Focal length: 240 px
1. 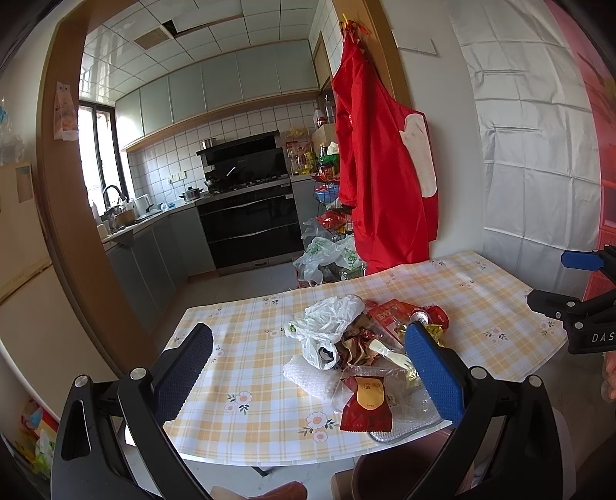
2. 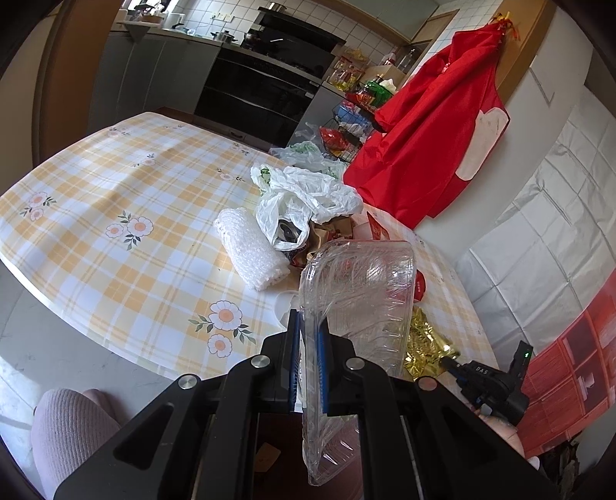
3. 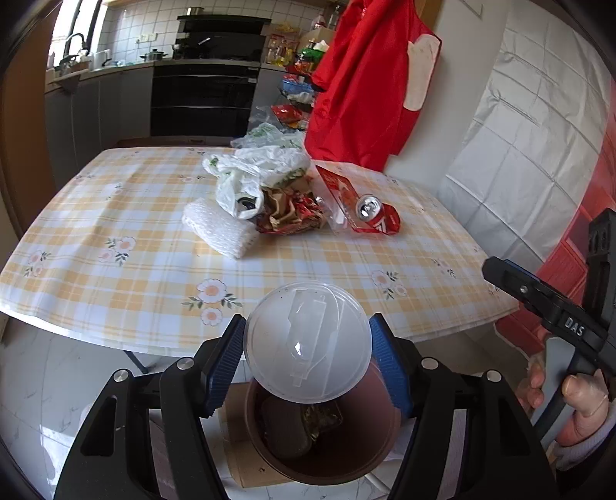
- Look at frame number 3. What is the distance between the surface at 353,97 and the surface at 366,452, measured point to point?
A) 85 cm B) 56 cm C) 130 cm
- A
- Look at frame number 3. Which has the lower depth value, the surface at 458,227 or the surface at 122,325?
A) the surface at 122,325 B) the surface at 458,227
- A
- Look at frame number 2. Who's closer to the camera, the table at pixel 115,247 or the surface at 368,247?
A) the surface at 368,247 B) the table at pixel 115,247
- A
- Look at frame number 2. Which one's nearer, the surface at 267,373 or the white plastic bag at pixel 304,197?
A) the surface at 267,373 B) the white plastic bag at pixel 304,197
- A
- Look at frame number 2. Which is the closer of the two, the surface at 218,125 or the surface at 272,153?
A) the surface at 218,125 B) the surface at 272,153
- B
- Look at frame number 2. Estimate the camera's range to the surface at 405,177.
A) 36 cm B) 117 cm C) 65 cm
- C
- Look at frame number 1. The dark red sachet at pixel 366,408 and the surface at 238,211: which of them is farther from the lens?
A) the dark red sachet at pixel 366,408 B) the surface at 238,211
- B
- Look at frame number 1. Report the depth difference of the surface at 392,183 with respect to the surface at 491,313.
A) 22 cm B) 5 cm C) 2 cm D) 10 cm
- A
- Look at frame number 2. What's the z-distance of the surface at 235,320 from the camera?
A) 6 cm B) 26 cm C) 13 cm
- B
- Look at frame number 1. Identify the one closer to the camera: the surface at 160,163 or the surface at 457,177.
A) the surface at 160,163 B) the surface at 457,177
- B
